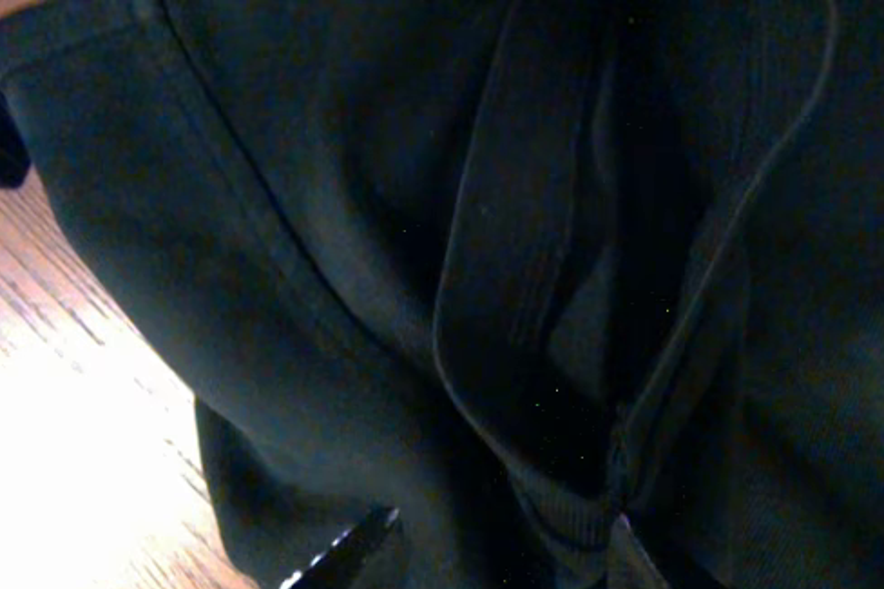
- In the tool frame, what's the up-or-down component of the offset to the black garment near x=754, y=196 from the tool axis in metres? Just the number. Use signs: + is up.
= 0.043
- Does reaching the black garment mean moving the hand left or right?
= right
